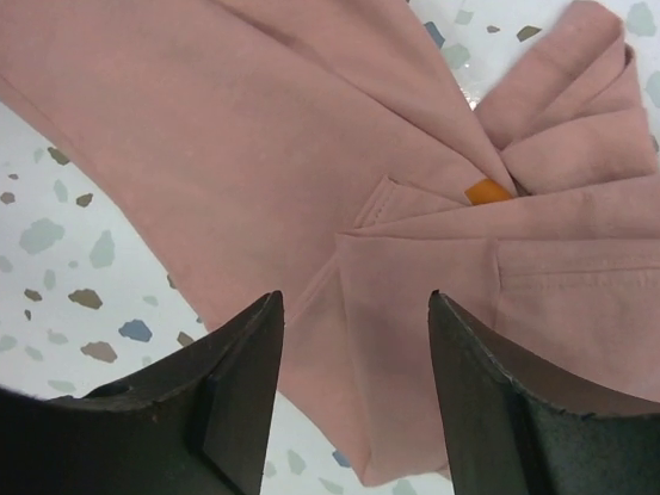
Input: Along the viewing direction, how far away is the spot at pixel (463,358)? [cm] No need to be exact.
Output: Roughly 10 centimetres from the viewpoint.
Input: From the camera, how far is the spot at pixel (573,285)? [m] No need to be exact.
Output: Around 0.16 metres.
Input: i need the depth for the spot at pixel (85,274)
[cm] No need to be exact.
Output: Depth: 26 centimetres.
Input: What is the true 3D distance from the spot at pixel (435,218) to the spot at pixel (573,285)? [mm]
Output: The distance is about 57 millimetres.
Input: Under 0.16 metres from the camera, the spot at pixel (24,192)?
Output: nope
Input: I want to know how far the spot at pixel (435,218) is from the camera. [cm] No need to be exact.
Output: 19 centimetres or so.
